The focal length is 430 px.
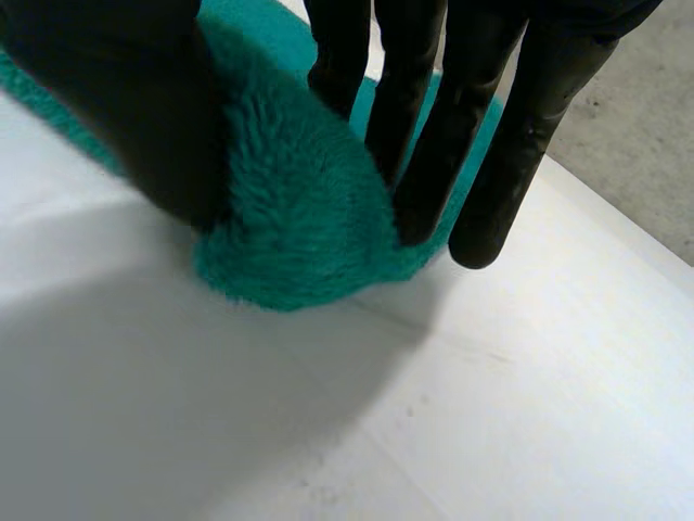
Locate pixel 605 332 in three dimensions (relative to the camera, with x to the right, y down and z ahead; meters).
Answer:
(0.136, 0.039, 0.219)

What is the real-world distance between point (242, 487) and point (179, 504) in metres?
0.01

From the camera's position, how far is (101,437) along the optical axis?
0.08m

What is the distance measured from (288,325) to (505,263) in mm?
141

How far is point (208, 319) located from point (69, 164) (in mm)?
61

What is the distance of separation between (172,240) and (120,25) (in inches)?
2.60

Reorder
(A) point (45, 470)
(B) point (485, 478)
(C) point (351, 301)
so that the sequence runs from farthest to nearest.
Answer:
(C) point (351, 301)
(B) point (485, 478)
(A) point (45, 470)

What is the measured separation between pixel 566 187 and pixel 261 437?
0.46 metres

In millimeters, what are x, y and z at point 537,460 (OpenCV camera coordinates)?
(59, 62, 128)

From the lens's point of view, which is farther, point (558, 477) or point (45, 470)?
point (558, 477)

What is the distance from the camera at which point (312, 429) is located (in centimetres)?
10.0

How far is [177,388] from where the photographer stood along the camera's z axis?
0.299ft

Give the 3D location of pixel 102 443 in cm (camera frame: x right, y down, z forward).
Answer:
(-4.4, 3.4, 7.7)

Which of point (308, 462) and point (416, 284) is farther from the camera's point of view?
point (416, 284)

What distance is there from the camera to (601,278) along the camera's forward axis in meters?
0.28

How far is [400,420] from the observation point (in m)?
0.11

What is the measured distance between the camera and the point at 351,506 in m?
0.09

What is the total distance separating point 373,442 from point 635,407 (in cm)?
13.9

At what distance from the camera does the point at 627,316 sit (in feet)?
0.83

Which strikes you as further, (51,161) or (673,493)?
(673,493)

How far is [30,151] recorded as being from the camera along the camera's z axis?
4.63 inches

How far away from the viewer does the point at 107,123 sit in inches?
2.77

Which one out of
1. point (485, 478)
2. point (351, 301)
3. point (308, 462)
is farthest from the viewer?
point (351, 301)
